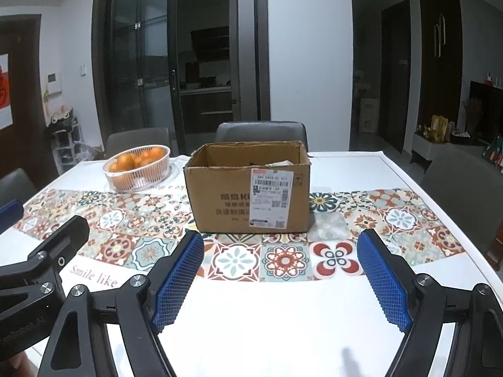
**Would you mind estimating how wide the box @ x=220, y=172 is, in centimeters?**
About 22.7 cm, judging by the image.

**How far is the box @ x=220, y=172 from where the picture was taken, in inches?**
Depth: 15.8 in.

